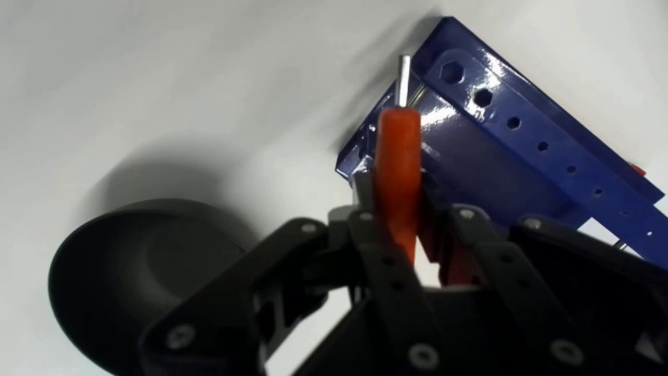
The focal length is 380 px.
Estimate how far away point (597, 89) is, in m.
0.286
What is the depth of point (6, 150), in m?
0.345
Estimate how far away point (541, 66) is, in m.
0.284
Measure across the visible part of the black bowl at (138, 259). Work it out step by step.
Actual span ≈ 15.3 cm
Opposite edges: (72, 342), (192, 201)
Apparent span = √((192 − 72)² + (342 − 201)²) = 185 px
